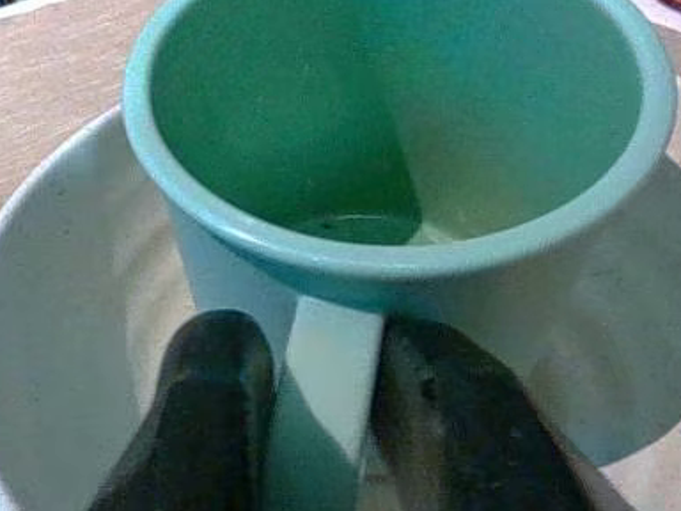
Camera-wise, pixel (25, 318) or pixel (543, 224), which is closer? Reply in plain English. Comparing pixel (25, 318) and pixel (543, 224), the smaller distance from the camera belongs to pixel (543, 224).
Of the two, pixel (456, 231) and pixel (314, 501), which one is farther back? Reply in plain English. Of pixel (456, 231) and pixel (314, 501), the more distant from the viewpoint is pixel (456, 231).
Measure how far pixel (25, 318) and pixel (234, 277) are from each other. Reply in plain English. The Euclidean distance from pixel (25, 318) to pixel (234, 277) measures 5.6 cm.
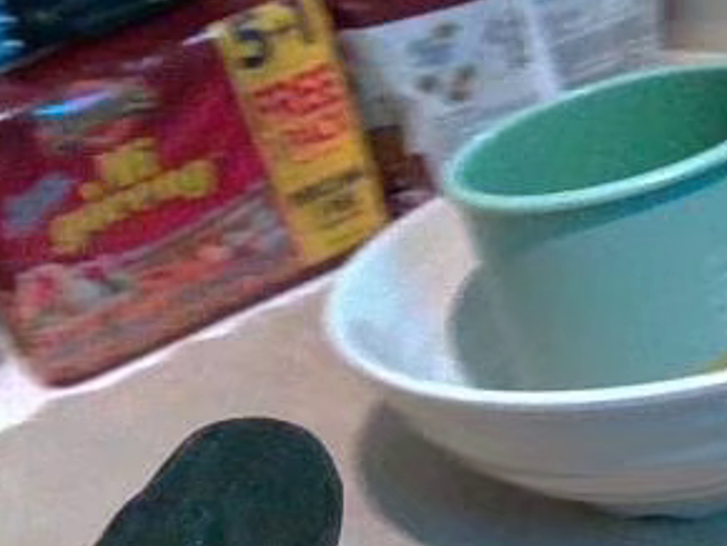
Camera-wise, pixel (480, 154) or pixel (271, 364), which is closer? Reply in plain English. Comparing pixel (480, 154) and pixel (271, 364), the smaller distance from the camera belongs to pixel (480, 154).
Measure how far pixel (309, 294) and pixel (216, 71) are from each other. Reply in plain English. The Euclidean distance from pixel (309, 294) to pixel (216, 71) measures 9.9 cm.
